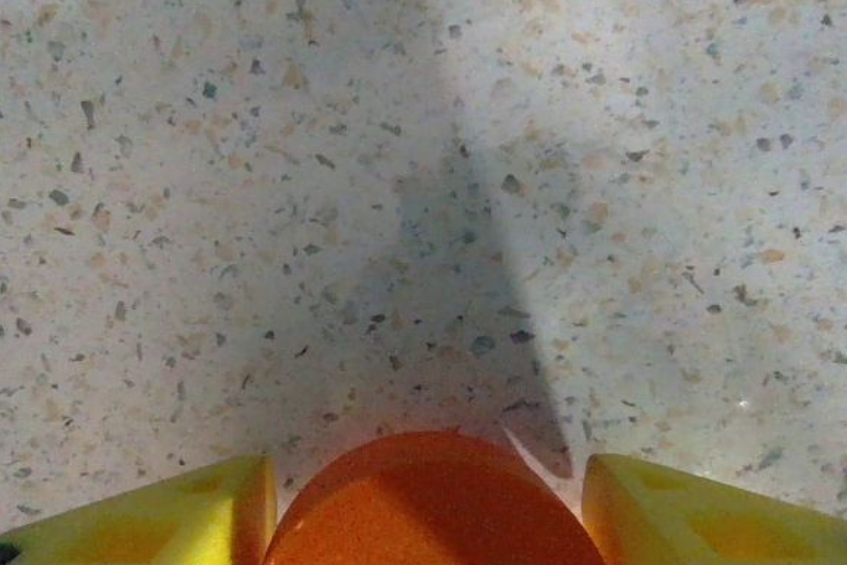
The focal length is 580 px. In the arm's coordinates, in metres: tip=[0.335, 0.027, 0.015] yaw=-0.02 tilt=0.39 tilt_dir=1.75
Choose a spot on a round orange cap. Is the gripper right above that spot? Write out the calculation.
Round orange cap: pixel (432, 517)
Spot straight below the gripper: (429, 484)
Error right in the image ≈ 0.002 m
Error up in the image ≈ 0.003 m
Image right, in the arm's axes = (cos(yaw), sin(yaw)) = (cos(-0.02), sin(-0.02)) = (1.000, -0.020)
Image up, in the arm's axes = (-sin(yaw), cos(yaw)) = (0.020, 1.000)
Move = error right × image right + error up × image up = 0.002 × (1.000, -0.020) + 0.003 × (0.020, 1.000) = (0.002, 0.003) m
Goal = tip + move = (0.335, 0.027) + (0.002, 0.003) = (0.337, 0.030) m
Length of the move = √(0.002² + 0.003²) = 0.004 m
Lined up (within 0.02 m)? 0.004 < 0.02, so yes
